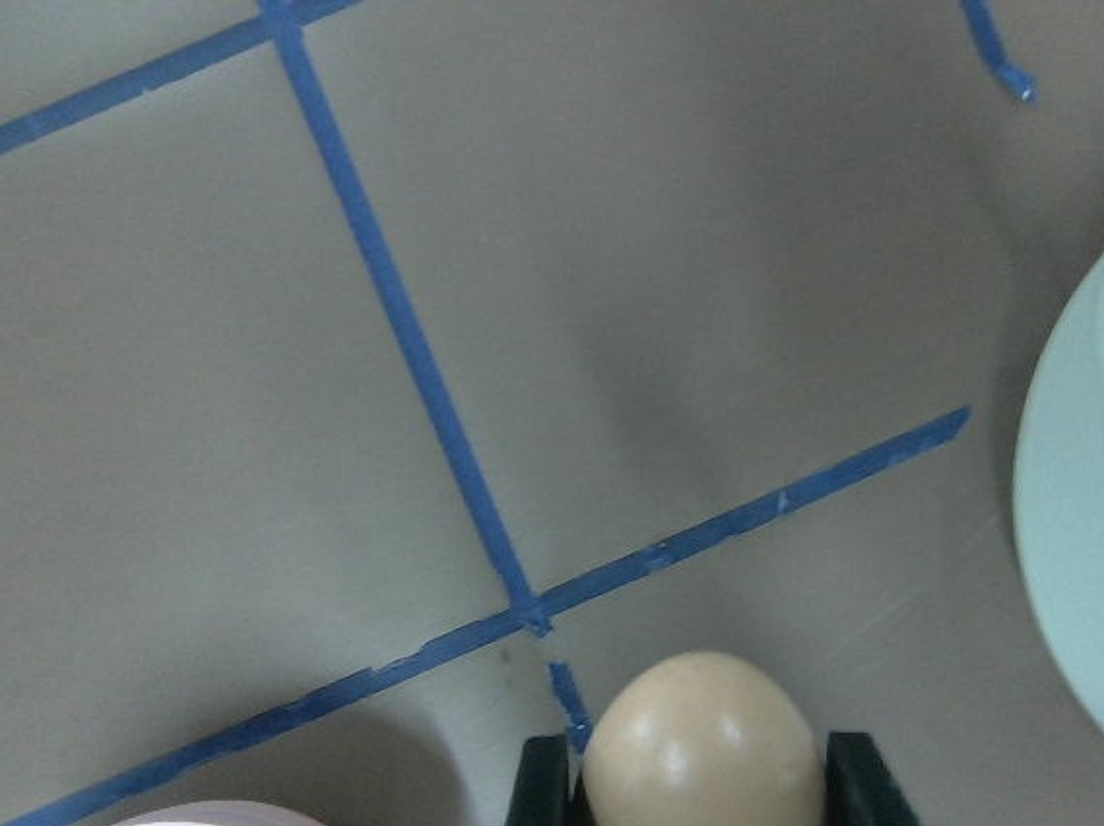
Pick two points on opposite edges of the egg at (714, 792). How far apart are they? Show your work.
Real size ≈ 4.1 cm
Opposite edges: (579, 792), (825, 792)
Apparent size = 825 - 579 = 246 px
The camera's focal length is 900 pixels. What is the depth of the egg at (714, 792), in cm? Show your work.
Distance from the camera = focal length · real size / apparent size = 900 · 4.1 / 246 = 15.0 cm
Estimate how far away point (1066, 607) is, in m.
0.301
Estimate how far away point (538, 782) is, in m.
0.139
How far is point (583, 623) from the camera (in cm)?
34.3
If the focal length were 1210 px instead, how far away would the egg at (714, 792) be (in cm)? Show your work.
Distance from the camera = focal length · real size / apparent size = 1210 · 4.1 / 246 = 20.2 cm
